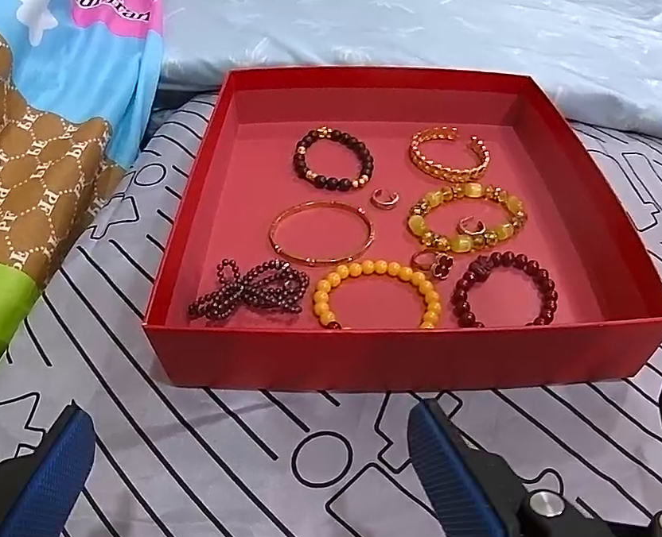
By what amount is the surface at [354, 4] deeper than the surface at [554, 316] (cm)?

23.5 cm

Let me know the depth of the surface at [508, 1]. (Unit: cm)

53.5 cm

I'm checking: the surface at [339, 172] further than 20 cm from the camera? Write 1 for yes and 0 for no.

1

Distance of the surface at [480, 167] from the lens (cm)?

32.9 cm

Camera-to-surface at [553, 239] range (cm)?

29.3 cm

